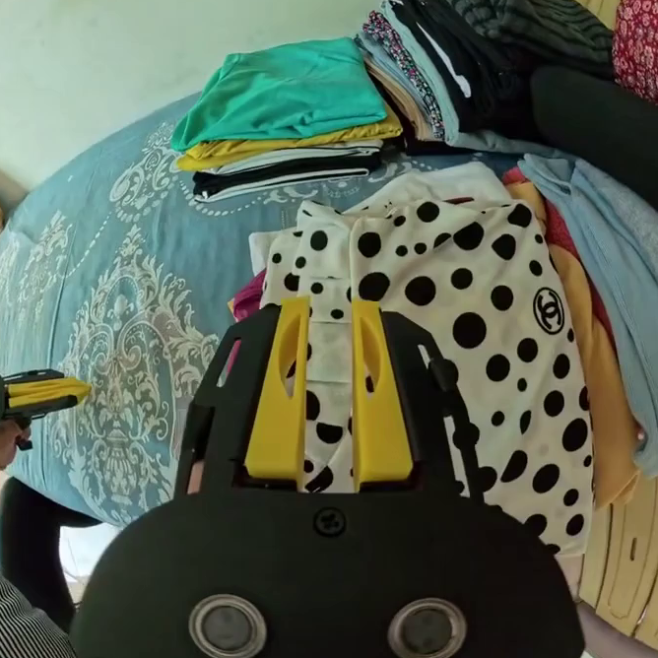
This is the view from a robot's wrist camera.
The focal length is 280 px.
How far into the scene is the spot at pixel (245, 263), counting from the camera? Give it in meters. 0.484
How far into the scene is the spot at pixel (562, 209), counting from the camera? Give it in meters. 0.315
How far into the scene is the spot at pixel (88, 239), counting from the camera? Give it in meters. 0.596
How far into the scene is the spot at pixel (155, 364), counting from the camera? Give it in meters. 0.453
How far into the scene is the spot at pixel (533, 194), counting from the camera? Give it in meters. 0.341
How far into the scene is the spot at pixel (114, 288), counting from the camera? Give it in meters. 0.522
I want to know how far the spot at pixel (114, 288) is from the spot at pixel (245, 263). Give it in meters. 0.347
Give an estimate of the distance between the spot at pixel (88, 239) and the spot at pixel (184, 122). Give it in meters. 0.471
